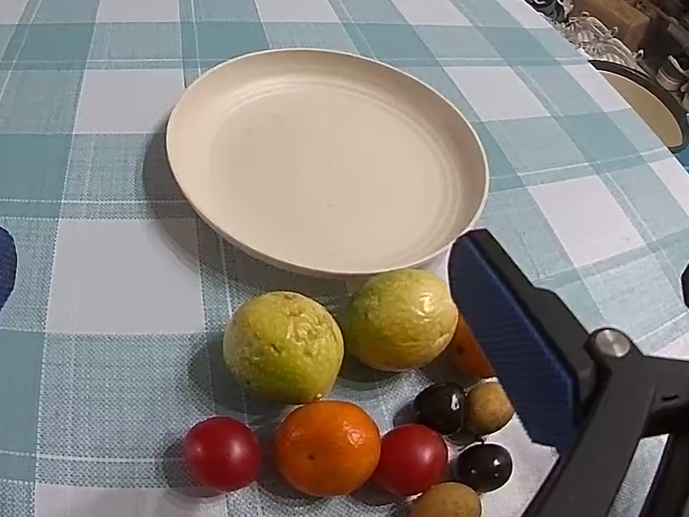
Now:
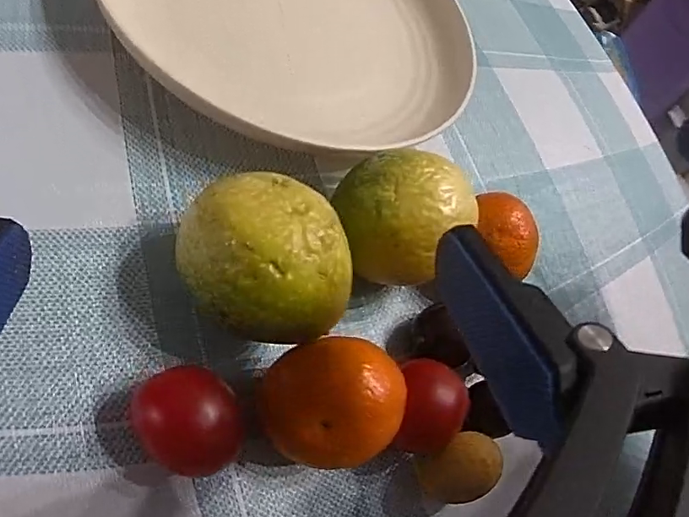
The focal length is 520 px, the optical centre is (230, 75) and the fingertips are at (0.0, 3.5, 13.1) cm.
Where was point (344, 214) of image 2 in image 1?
[343, 318]
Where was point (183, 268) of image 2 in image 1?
[225, 354]
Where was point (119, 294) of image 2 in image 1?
[189, 376]
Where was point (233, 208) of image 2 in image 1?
[251, 313]
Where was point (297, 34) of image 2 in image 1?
[339, 188]
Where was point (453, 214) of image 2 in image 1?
[424, 313]
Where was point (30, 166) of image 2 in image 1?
[134, 295]
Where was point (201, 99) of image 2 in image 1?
[250, 248]
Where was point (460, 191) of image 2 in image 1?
[434, 296]
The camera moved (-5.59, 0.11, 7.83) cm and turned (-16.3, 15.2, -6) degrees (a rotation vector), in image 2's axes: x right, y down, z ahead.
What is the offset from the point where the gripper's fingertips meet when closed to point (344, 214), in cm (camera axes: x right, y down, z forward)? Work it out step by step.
Match in image 1: (343, 318)
Lens distortion: large, but it mostly cancels out here
Without the rotation = (343, 318) rotated by (16.3, -15.2, 6) degrees = (183, 155)
Shift in x = 183 - 344 = -161 px
Pixels from centre = 183 - 230 = -47 px
Depth = (focal length · move right - pixels from centre · move ahead) / shift = (520 · (-5.59) - (-47) · 7.83) / (-161) = (-2906.8 - (-368.01)) / (-161) = -2538.79 / (-161) = 15.8 cm
Right of the camera ≈ 3.6 cm
Down from the camera ≈ 4.4 cm
From the fingertips = (right, down, depth) - fingertips = (3.6, 4.4, 15.8) - (0.0, 3.5, 13.1) = (3.6, 0.9, 2.7) cm
If I closed now, would that point be between the fingertips? no
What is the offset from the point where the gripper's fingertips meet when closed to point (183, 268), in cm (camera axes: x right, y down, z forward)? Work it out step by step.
Match in image 1: (225, 354)
Lens distortion: large, but it mostly cancels out here
Without the rotation = (225, 354) rotated by (16.3, -15.2, 6) degrees = (70, 183)
Shift in x = 70 - 183 = -113 px
Pixels from centre = 70 - 230 = -160 px
Depth = (focal length · move right - pixels from centre · move ahead) / shift = (520 · (-5.59) - (-160) · 7.83) / (-113) = (-2906.8 - (-1252.8)) / (-113) = -1654 / (-113) = 14.6 cm
Right of the camera ≈ -1.4 cm
Down from the camera ≈ 5.7 cm
From the fingertips = (right, down, depth) - fingertips = (-1.4, 5.7, 14.6) - (0.0, 3.5, 13.1) = (-1.4, 2.2, 1.5) cm
If I closed now, would that point be between the fingertips? no
